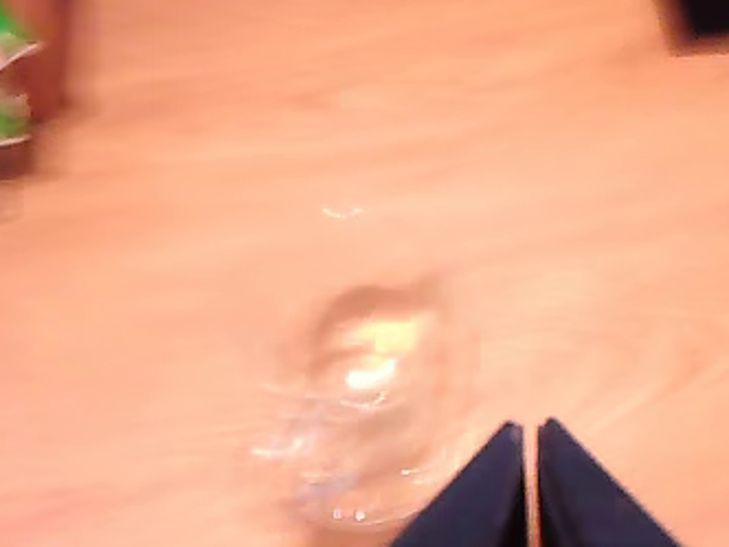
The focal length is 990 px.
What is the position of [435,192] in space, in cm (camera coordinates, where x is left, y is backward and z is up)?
(-3.1, -43.9, 3.6)

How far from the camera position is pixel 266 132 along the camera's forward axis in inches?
18.33

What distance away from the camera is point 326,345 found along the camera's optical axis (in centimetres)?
40.1

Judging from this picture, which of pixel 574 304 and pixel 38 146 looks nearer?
pixel 574 304

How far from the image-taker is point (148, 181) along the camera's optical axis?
1.490 feet

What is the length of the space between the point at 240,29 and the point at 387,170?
0.12 metres

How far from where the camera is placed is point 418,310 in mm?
406

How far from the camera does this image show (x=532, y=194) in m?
0.43

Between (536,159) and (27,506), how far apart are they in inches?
9.72

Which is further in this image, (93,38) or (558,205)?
(93,38)

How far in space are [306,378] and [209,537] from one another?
6.7 cm

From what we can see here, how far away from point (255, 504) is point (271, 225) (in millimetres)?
123

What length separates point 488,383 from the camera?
0.39 meters

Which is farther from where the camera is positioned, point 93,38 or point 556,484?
point 93,38

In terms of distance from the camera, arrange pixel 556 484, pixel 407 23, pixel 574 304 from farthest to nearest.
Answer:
pixel 407 23 > pixel 574 304 > pixel 556 484

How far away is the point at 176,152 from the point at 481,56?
152 mm

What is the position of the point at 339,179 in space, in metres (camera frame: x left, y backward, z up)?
(0.011, -0.447, 0.042)

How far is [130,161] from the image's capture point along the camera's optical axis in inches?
18.18

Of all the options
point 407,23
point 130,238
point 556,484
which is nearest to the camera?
point 556,484

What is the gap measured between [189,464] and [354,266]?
10.2 cm

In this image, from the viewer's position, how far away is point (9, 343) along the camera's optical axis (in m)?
0.41

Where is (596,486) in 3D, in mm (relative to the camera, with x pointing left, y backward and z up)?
(-25, -108, -24)

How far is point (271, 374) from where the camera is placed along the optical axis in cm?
39.6
